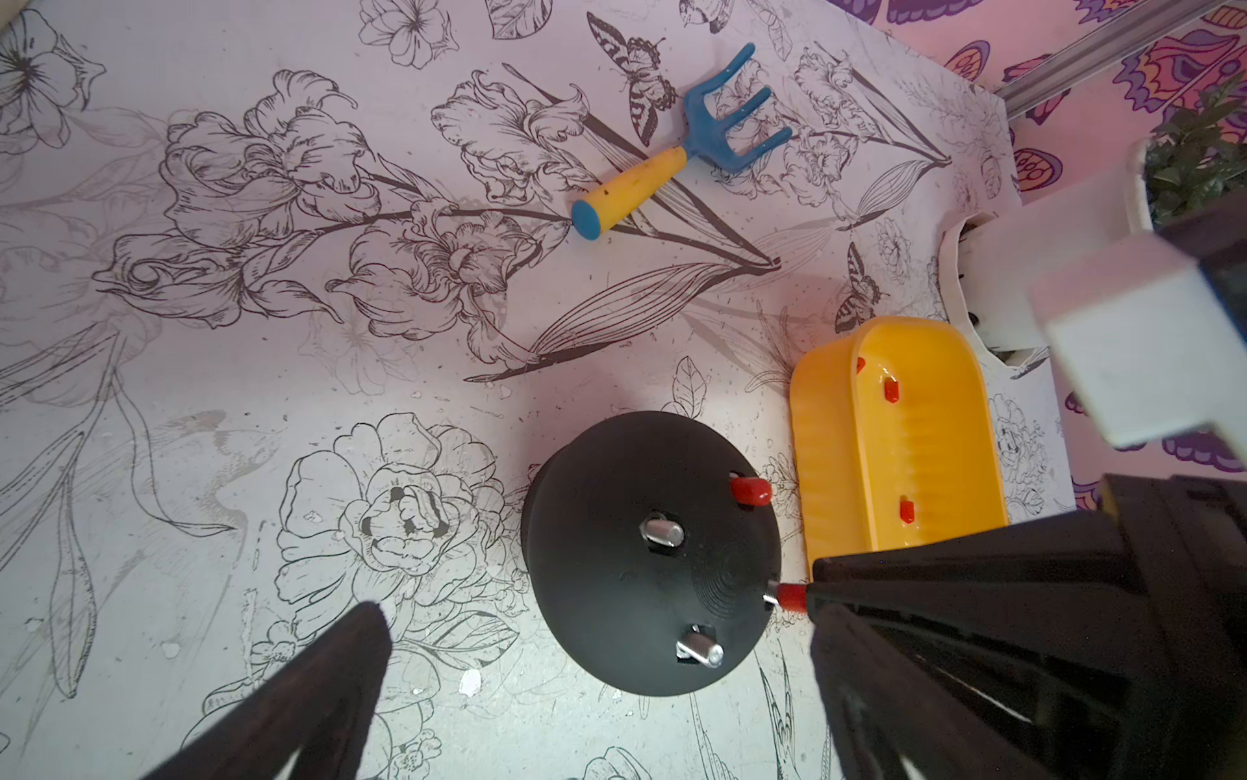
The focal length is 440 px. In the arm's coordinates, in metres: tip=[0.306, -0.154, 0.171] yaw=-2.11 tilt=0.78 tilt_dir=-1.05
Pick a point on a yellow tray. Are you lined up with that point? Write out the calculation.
Yellow tray: at (881, 453)
Spot straight below the gripper: (474, 539)
Gap right in the image: about 0.349 m
Gap up in the image: about 0.048 m
Image right, in the arm's axes = (cos(yaw), sin(yaw)) = (cos(-2.11), sin(-2.11)) = (-0.513, -0.858)
Image up, in the arm's axes = (-sin(yaw), cos(yaw)) = (0.858, -0.513)
Move = gap right * image right + gap up * image up = 0.349 * (-0.513, -0.858) + 0.048 * (0.858, -0.513) = (-0.138, -0.324) m
New position = tip + move = (0.306, -0.154) + (-0.138, -0.324) = (0.168, -0.478) m
Length of the move = sqrt((-0.138)^2 + (-0.324)^2) = 0.352 m
Lined up (within 0.02 m)? 0.352 >= 0.02, so no
